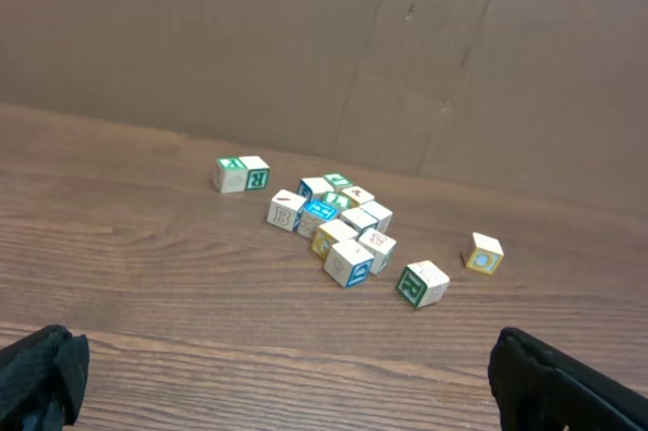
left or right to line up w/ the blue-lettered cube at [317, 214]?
Right

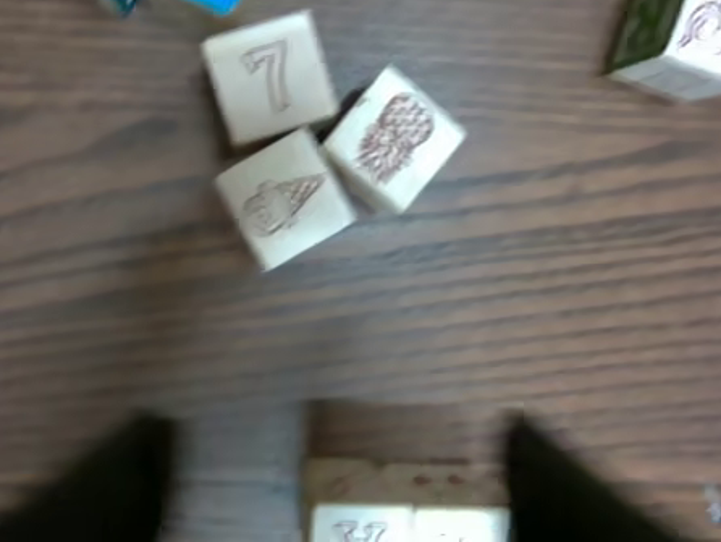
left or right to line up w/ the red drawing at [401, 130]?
Right

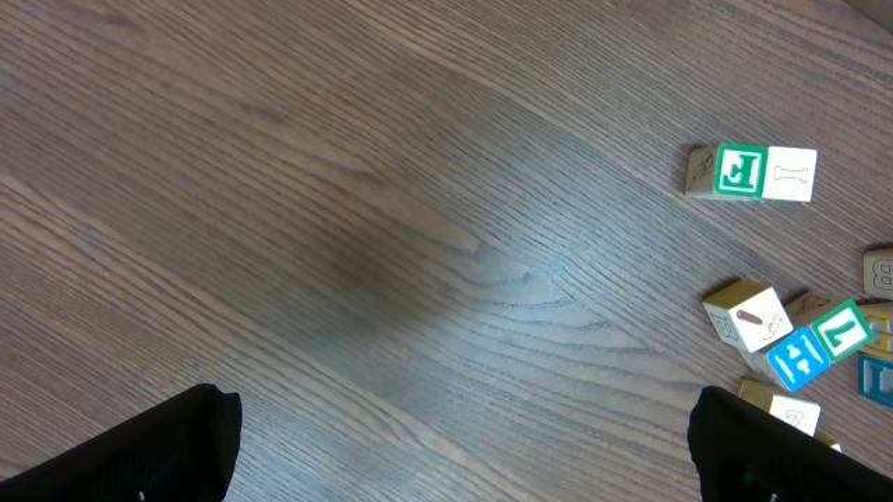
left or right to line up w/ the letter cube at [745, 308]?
Right

